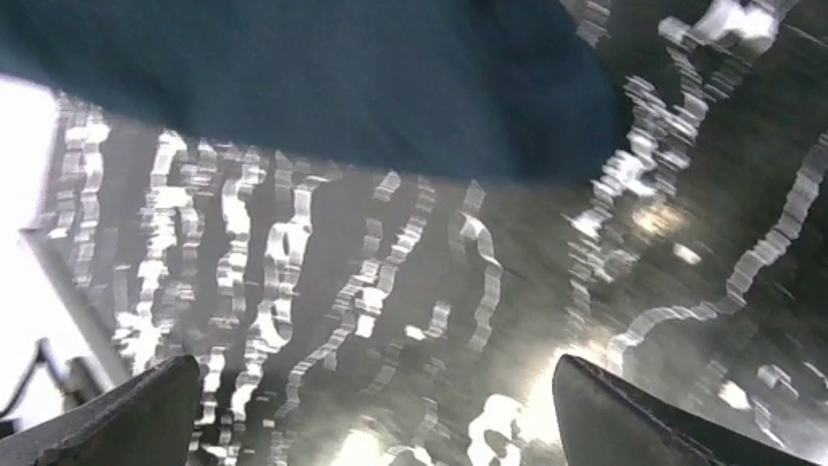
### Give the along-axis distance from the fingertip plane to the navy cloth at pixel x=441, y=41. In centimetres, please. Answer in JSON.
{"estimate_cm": 15.4}

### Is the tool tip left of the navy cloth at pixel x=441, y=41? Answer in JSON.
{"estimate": true}

